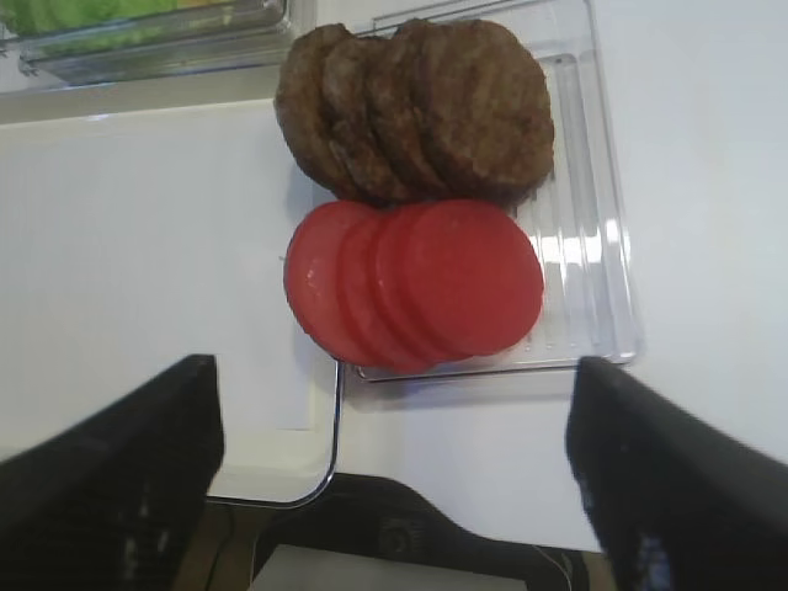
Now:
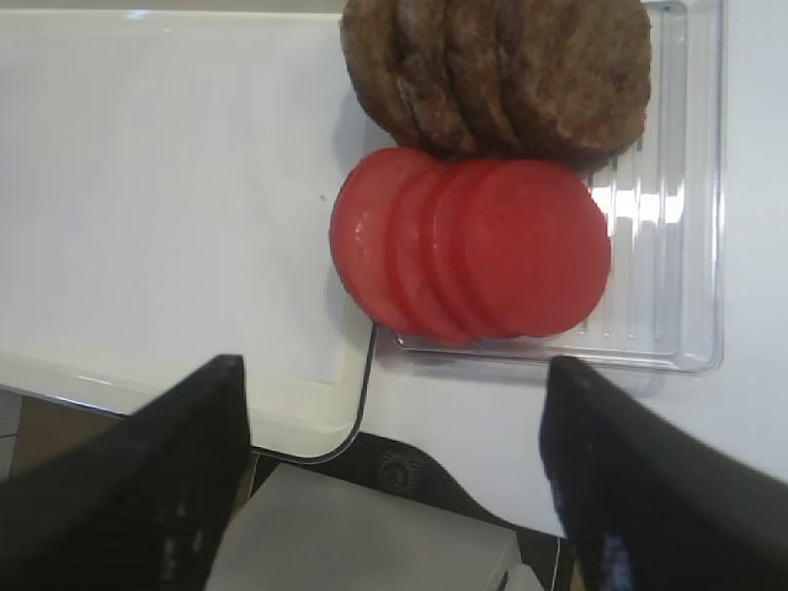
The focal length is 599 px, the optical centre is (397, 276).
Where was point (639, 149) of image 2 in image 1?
[553, 181]
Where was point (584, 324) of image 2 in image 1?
[528, 338]
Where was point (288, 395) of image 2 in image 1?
[267, 447]
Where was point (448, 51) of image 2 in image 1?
[370, 114]
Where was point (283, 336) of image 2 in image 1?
[257, 392]
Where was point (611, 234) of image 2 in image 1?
[539, 257]
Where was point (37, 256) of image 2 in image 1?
[15, 349]
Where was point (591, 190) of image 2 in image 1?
[517, 220]
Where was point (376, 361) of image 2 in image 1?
[345, 400]
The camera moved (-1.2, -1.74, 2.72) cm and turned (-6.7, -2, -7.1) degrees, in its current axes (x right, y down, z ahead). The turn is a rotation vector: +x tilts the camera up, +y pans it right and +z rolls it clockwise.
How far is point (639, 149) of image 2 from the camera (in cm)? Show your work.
Match in image 1: (553, 181)
Lens distortion: small
Corrected for the turn = (553, 181) rotated by (6.7, 2, 7.1) degrees = (595, 129)
Parallax in x = 595 - 639 = -44 px
Pixels from centre = 595 - 397 = 198 px
Depth = (focal length × move right - pixels from centre × move ahead) / parallax = (599 × (-1.2) - 198 × 2.72) / (-44) = (-718.8 - 538.56) / (-44) = -1257.36 / (-44) = 28.6 cm
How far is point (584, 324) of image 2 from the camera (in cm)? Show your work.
Match in image 1: (528, 338)
Lens distortion: small
Corrected for the turn = (528, 338) rotated by (6.7, 2, 7.1) degrees = (545, 285)
Parallax in x = 545 - 584 = -39 px
Pixels from centre = 545 - 397 = 148 px
Depth = (focal length × move right - pixels from centre × move ahead) / parallax = (599 × (-1.2) - 148 × 2.72) / (-39) = (-718.8 - 402.56) / (-39) = -1121.36 / (-39) = 28.8 cm
